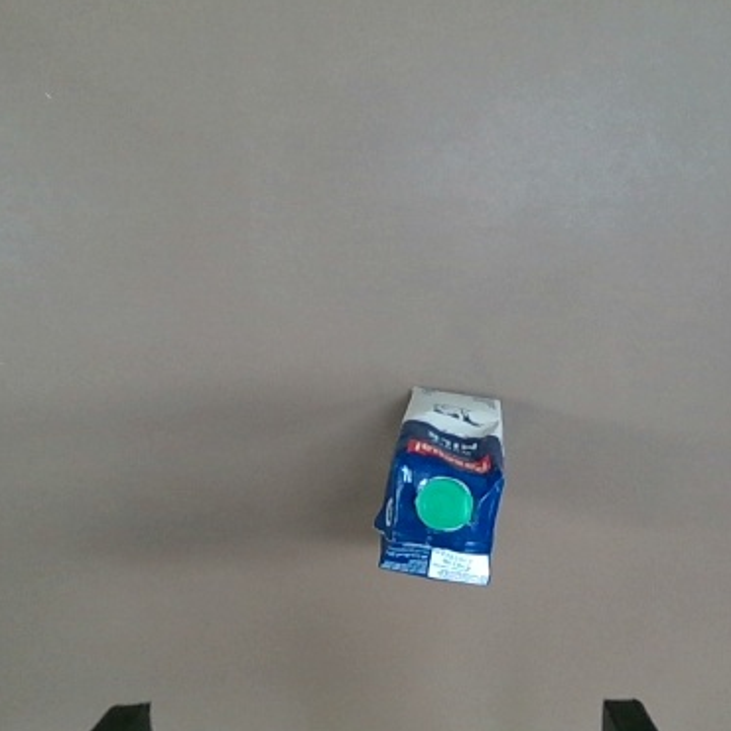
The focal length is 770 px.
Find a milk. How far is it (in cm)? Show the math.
Location: (444, 515)
Edges: (389, 477), (500, 494)
Apparent span = √((500 − 389)² + (494 − 477)²) = 112 px
True span ≈ 7.0 cm
Depth = focal length × true span / apparent span = 770 × 7.0 / 112 = 48.1 cm
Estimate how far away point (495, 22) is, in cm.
57.8
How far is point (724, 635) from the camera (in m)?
0.688
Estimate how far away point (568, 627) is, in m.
0.691
